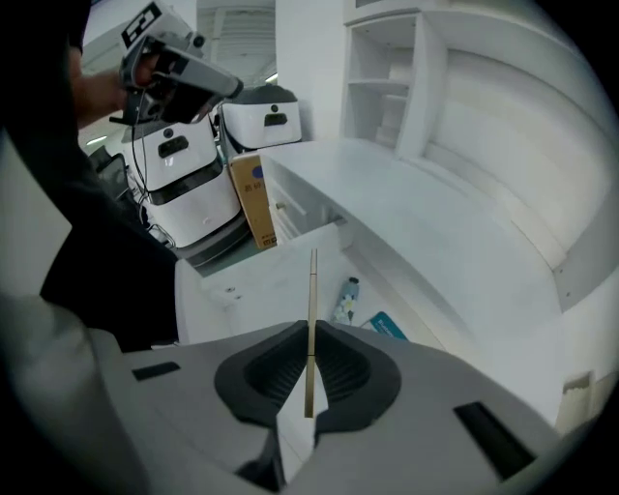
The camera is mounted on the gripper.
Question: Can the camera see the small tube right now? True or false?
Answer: true

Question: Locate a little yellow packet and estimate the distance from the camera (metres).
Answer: I don't see any little yellow packet in this image.

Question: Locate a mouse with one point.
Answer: I don't see a mouse.

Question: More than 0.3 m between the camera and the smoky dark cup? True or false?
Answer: I don't see a smoky dark cup.

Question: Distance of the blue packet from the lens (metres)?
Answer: Somewhere near 0.210 m.

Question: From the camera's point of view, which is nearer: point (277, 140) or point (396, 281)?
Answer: Should be point (396, 281).

